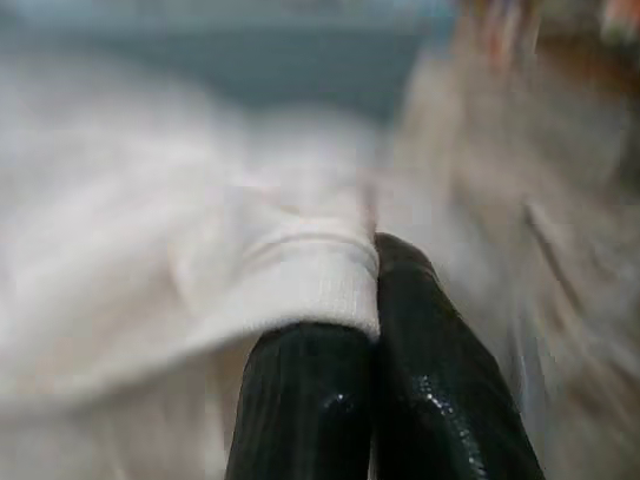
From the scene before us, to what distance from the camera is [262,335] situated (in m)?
0.064

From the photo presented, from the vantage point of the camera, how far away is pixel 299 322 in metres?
0.062

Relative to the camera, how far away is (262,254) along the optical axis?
0.251 ft

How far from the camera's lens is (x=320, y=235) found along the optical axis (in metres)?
0.074

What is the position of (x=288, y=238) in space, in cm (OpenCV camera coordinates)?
(-0.5, 0.0, 7.5)

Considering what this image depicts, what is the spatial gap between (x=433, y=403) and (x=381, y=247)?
2.9 cm

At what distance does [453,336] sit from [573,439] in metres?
0.979

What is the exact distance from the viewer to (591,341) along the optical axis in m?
0.901

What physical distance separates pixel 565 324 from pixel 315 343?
39.30 inches

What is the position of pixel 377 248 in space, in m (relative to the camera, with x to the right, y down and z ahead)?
(0.010, 0.001, 0.079)

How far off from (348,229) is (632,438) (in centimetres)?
103.7

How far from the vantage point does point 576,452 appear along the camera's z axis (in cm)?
85.4

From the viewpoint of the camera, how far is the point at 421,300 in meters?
0.067

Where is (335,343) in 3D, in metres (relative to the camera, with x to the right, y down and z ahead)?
(0.002, 0.013, 0.060)

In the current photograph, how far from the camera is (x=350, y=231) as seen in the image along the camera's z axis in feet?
0.248

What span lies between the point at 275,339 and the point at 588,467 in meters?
0.998

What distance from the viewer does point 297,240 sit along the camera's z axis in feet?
0.243
